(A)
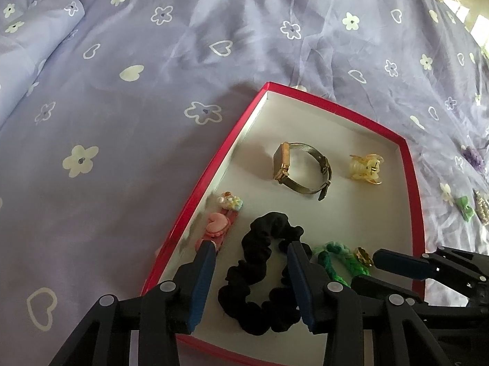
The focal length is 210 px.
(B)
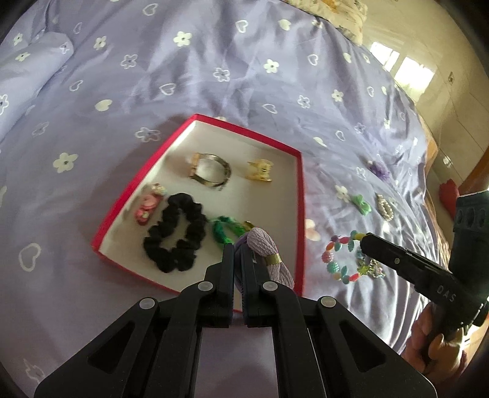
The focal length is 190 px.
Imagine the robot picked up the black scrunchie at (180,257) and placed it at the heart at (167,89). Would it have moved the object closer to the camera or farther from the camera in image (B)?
farther

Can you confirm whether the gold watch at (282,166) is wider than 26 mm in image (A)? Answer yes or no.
yes

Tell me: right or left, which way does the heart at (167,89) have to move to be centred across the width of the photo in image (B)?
right

